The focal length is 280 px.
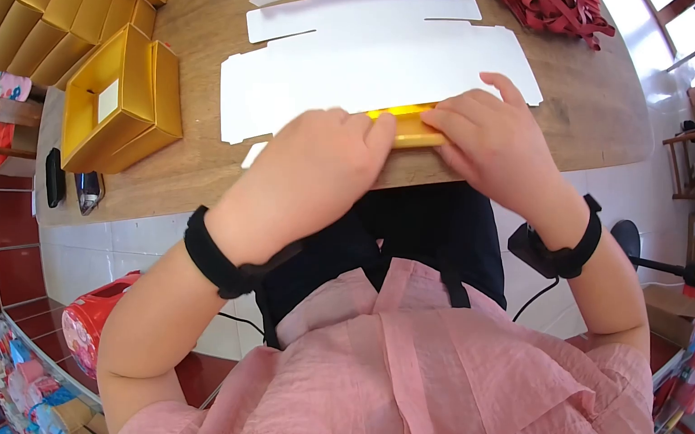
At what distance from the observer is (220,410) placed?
17.3 centimetres

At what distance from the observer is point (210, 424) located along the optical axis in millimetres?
154

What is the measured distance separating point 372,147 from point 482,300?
29.3 centimetres

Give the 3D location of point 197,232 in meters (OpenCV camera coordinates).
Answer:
(-0.098, 0.010, 0.163)

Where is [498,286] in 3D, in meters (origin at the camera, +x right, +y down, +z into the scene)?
(0.269, 0.122, 0.430)

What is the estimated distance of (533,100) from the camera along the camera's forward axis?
23.9 cm

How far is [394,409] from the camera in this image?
17.8 cm

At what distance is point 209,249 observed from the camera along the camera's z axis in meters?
0.16

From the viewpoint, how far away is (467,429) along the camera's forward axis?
0.490 feet

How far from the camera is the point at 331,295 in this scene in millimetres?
339

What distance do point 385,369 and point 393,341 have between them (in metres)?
0.03

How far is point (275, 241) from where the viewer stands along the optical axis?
0.18 m

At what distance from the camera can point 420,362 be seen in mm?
217

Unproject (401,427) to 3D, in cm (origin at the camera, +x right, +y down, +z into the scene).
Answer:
(4.3, 16.1, 16.4)

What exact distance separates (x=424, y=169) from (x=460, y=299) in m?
0.18
